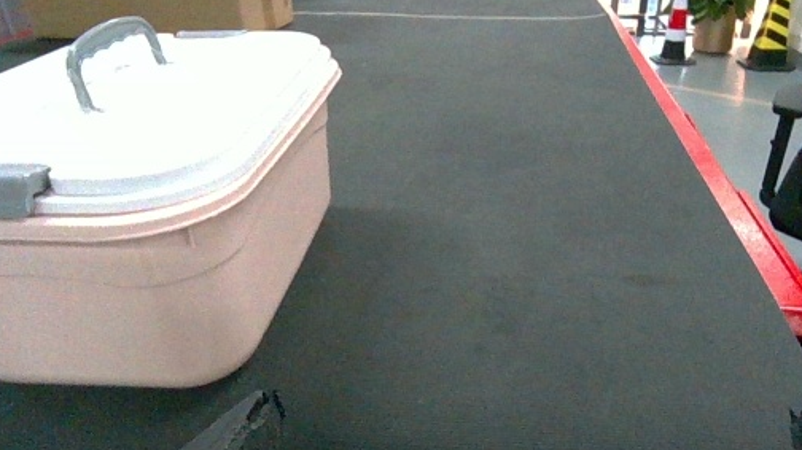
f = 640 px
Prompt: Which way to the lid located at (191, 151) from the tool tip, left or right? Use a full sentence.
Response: Aligning the TCP with the lid located at (191, 151) requires a shift to the left.

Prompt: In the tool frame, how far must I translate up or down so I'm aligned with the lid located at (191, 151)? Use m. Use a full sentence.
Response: In the gripper frame, the vertical correction needed to align with the lid located at (191, 151) is 0.049 meters down.

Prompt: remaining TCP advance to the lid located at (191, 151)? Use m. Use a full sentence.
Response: The axial distance from the jaws to the lid located at (191, 151) is 0.251 meters.

